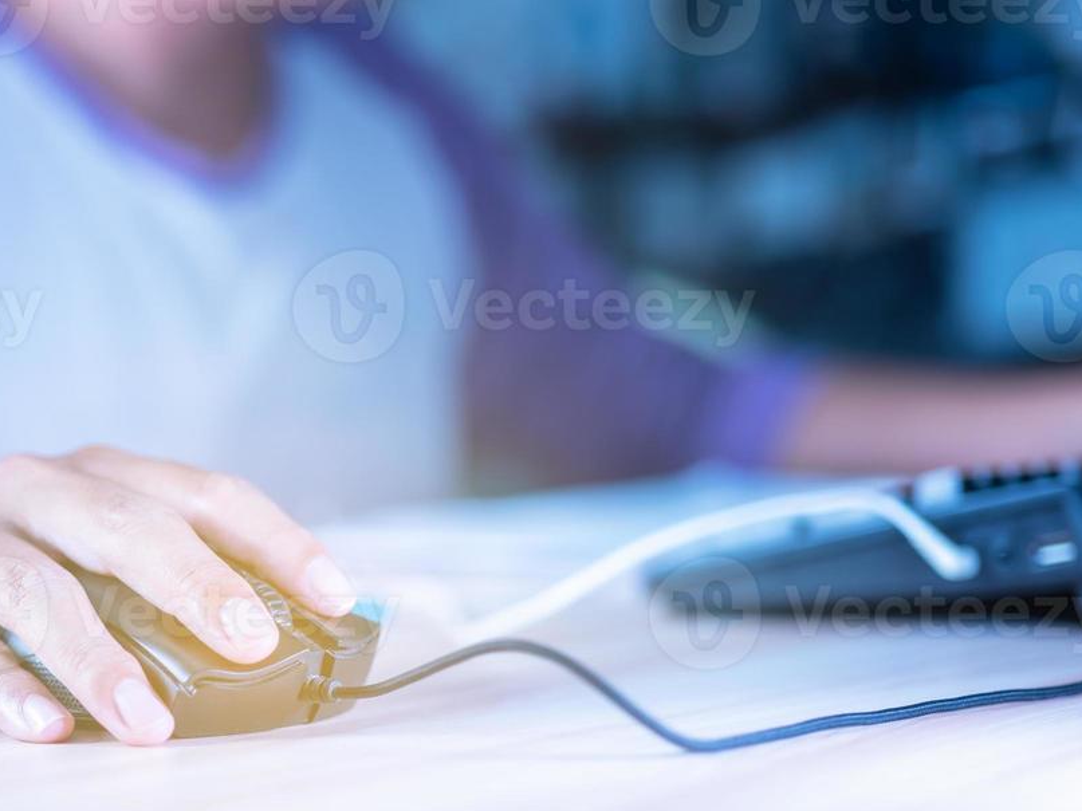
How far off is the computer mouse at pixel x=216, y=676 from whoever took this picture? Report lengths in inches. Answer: About 24.6in.
